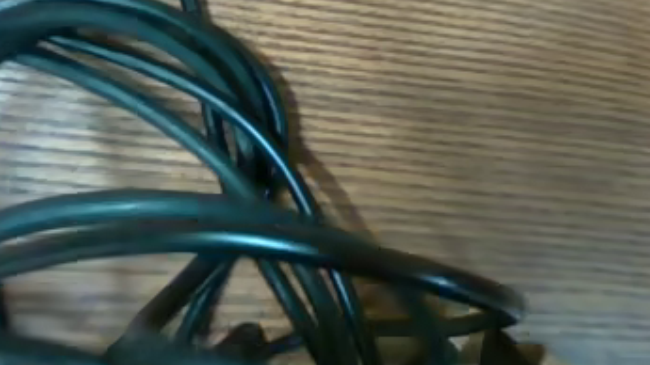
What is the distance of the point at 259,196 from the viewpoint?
124 millimetres

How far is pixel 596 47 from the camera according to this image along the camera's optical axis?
13.7 cm

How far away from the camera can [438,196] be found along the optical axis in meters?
0.136

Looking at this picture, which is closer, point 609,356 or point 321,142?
point 321,142

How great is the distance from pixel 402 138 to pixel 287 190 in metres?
0.028

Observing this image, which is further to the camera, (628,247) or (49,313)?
(628,247)

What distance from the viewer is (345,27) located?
127mm

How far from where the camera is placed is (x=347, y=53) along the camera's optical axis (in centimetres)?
12.8

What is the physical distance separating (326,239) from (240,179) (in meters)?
0.021

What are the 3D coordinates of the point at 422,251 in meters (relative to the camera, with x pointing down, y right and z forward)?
(0.015, 0.022, 0.137)

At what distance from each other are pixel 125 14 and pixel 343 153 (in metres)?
0.050

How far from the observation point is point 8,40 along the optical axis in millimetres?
111

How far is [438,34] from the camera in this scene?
5.13 inches

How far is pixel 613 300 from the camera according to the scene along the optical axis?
5.83 inches

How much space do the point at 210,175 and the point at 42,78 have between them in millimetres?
36

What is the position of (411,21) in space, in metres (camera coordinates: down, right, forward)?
(-0.035, 0.019, 0.129)

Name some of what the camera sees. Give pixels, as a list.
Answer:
- cables (115, 254)
